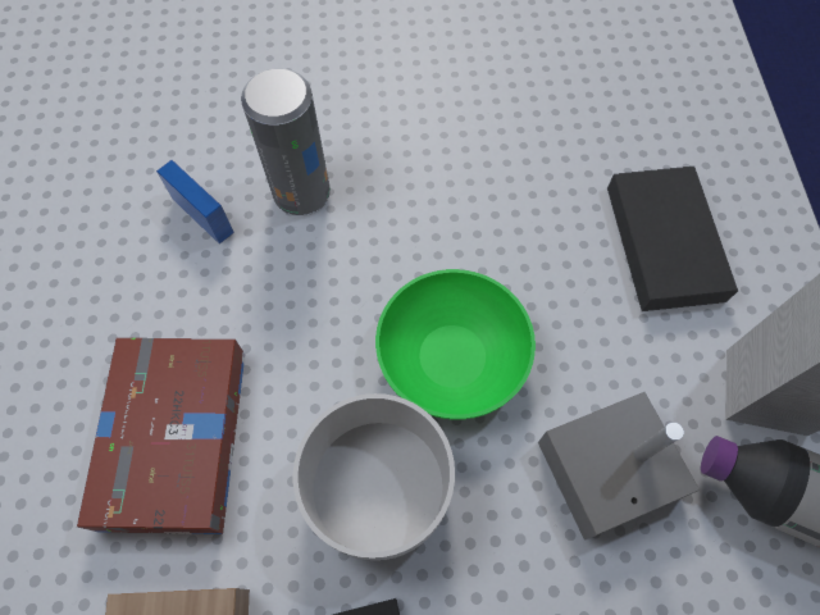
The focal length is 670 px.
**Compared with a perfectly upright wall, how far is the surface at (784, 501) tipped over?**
Approx. 50°.

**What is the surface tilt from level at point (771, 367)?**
Approx. 90°.

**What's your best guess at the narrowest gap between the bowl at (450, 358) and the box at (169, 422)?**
Approx. 11.0cm.

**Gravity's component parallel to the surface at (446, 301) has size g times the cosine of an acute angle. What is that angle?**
Approx. 52°.

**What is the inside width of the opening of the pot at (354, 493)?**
Approx. 10.2cm.

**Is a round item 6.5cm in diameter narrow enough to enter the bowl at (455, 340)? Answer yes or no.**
Yes.

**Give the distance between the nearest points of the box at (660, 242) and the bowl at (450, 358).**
Approx. 10.6cm.

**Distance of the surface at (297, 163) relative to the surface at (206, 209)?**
Approx. 8.9cm.

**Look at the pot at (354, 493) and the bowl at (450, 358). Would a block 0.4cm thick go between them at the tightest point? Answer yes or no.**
Yes.

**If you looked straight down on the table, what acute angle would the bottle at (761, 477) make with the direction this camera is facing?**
Approx. 65°.

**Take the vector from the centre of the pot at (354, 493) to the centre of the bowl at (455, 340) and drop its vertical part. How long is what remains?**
Approx. 12.2cm.

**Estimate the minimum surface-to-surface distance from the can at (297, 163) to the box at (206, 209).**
Approx. 4.5cm.

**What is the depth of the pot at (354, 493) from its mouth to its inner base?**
Approx. 5.9cm.

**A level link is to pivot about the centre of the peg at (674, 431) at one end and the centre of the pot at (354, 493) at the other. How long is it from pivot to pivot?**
Approx. 19.2cm.

